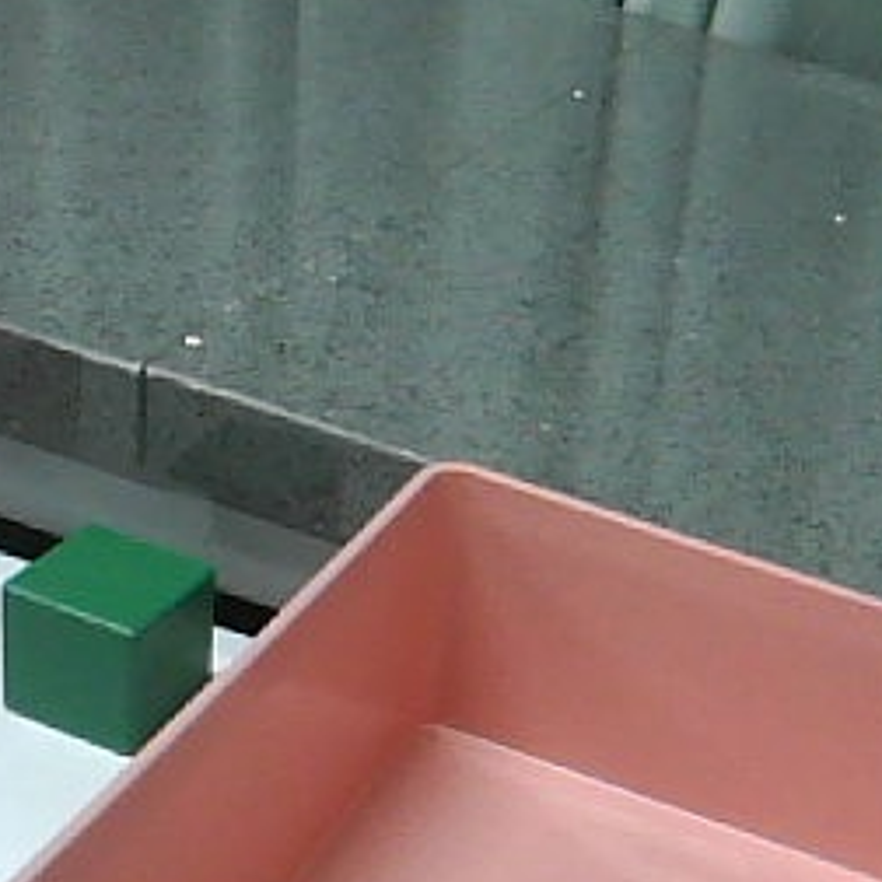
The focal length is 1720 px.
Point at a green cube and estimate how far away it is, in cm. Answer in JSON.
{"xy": [110, 617], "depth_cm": 54.5}
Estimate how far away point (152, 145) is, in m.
0.754
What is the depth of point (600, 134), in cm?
90.2
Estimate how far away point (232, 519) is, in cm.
60.6
